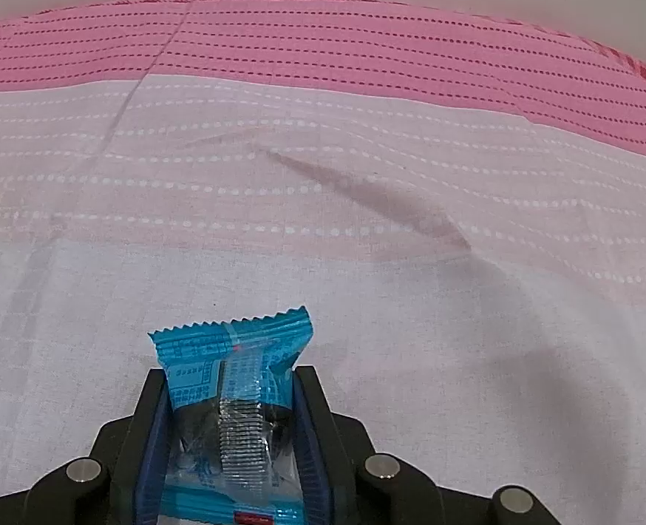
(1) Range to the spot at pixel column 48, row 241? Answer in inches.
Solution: 5.9 inches, roughly.
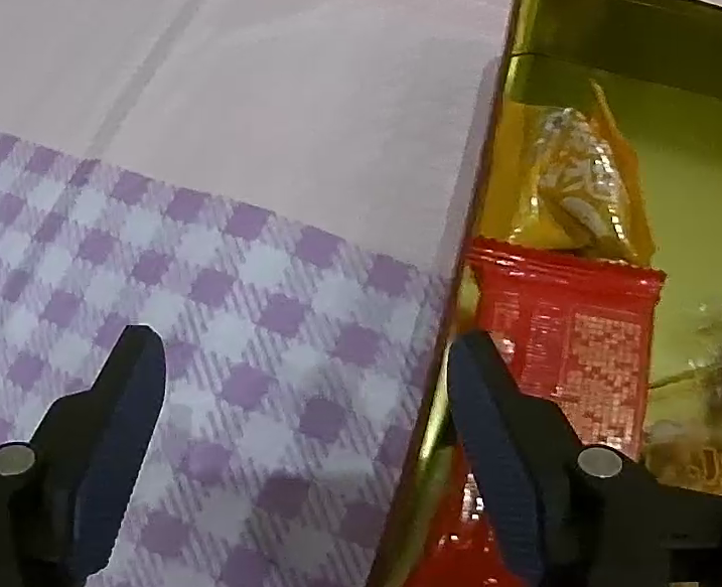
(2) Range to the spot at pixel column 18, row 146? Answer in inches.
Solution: 9.2 inches, roughly.
